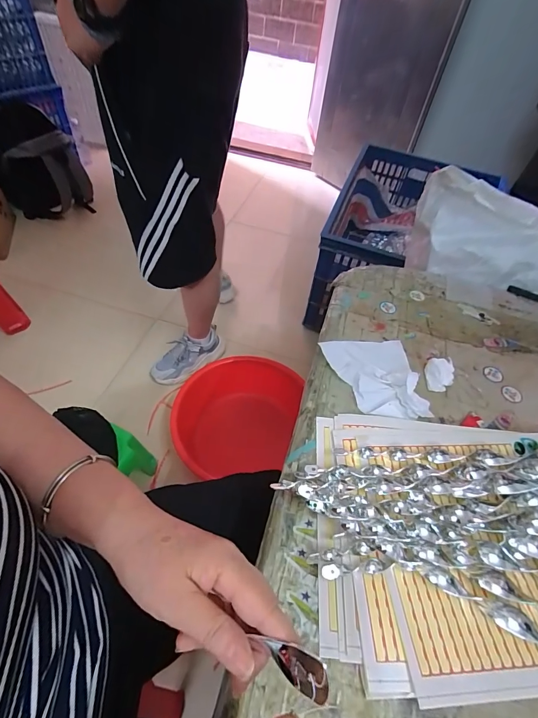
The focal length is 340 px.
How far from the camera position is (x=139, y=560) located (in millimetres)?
215

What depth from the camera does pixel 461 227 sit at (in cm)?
61.8

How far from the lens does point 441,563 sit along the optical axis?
30.0 cm

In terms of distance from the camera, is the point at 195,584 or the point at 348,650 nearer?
the point at 195,584

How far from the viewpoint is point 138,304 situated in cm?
140.2

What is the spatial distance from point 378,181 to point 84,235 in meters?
1.46

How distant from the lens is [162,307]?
138.4 centimetres

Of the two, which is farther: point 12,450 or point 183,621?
point 12,450

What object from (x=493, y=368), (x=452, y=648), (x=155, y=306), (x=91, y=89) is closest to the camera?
(x=452, y=648)

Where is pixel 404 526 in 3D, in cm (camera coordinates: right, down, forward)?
(12.5, 15.4, 31.6)

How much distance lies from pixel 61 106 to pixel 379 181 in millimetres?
1706

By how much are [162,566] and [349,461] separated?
0.734ft

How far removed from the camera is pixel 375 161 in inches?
66.66

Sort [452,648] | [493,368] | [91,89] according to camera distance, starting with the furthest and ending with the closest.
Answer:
[91,89], [493,368], [452,648]

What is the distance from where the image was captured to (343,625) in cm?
29.4

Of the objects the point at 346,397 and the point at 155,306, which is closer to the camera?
the point at 346,397

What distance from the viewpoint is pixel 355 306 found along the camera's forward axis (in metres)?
0.55

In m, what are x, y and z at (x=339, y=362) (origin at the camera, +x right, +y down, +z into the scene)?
(0.094, 0.005, 0.462)

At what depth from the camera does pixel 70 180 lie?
5.106 feet

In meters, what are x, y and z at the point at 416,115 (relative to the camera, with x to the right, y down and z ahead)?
(0.767, -1.266, 1.783)

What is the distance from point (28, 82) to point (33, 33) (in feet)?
0.63

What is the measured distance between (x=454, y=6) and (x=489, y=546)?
2.13m

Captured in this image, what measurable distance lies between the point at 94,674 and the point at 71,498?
0.15 m
